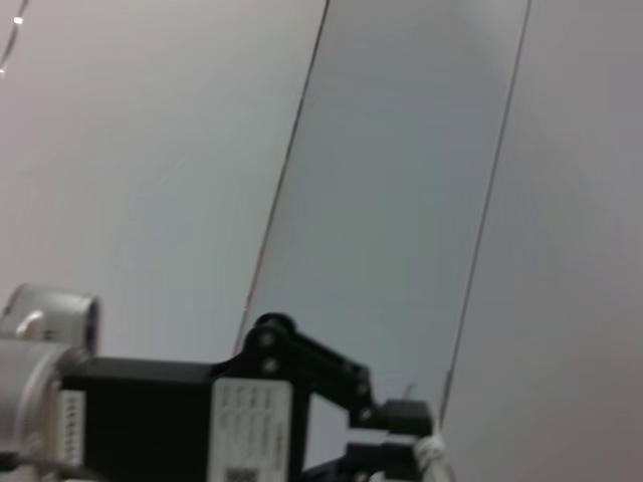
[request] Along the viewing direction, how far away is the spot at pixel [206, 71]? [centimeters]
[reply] 86.9 cm
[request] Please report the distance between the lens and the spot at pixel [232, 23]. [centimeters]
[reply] 89.3 cm
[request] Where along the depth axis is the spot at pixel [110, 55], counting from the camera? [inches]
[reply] 30.9 in
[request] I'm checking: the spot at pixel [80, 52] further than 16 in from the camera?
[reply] Yep
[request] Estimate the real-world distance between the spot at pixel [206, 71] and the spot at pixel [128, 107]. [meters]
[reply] 0.130 m
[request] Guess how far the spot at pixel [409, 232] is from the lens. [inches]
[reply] 27.7 in
